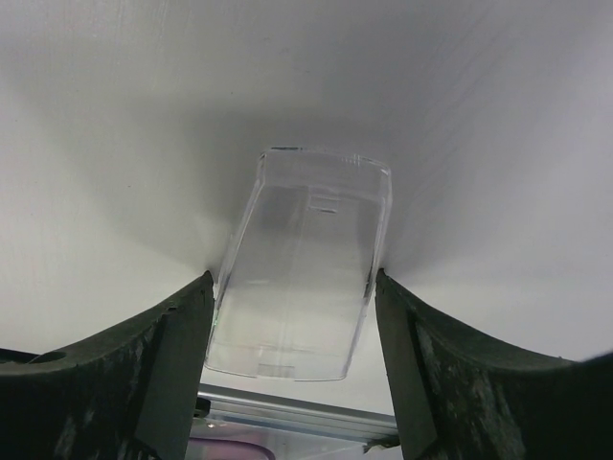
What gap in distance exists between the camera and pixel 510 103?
0.087m

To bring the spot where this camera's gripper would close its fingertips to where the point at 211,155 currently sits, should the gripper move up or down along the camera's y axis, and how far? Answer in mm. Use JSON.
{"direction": "up", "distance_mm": 40}

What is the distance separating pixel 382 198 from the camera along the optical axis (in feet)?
0.371

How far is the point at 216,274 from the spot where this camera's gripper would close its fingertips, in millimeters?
31

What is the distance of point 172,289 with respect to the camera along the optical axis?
161mm

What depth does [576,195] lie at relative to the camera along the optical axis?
0.111 m

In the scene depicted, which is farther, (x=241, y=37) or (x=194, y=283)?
(x=194, y=283)

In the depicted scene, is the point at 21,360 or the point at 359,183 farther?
the point at 21,360

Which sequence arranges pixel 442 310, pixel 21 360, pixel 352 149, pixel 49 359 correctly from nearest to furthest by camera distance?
pixel 49 359
pixel 352 149
pixel 442 310
pixel 21 360

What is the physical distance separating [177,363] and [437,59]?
101 mm

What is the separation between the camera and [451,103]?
87 millimetres

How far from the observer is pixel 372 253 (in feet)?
0.443

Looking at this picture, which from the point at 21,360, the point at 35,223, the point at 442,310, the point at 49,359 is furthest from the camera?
the point at 21,360

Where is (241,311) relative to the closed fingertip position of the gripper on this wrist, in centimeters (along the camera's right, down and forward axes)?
(-2.3, 1.5, 1.4)

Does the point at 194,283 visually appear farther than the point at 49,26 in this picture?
Yes

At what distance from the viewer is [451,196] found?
4.42 inches

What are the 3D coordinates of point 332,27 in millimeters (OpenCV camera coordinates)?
(5, -41, 75)

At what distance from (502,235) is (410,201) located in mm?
38

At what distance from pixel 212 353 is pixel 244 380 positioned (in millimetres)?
85

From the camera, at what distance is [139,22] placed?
0.245ft

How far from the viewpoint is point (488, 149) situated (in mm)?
98

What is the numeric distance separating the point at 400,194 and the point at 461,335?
4.5cm

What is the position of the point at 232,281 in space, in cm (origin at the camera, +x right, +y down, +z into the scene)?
(-3.0, 1.9, 14.9)

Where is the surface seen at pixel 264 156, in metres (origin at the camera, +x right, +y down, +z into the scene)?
(-0.012, -0.020, 0.102)

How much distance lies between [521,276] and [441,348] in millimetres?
91

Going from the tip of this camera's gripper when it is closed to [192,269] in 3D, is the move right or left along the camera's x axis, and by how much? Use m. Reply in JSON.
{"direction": "left", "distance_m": 0.040}

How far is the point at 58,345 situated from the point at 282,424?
0.222 metres
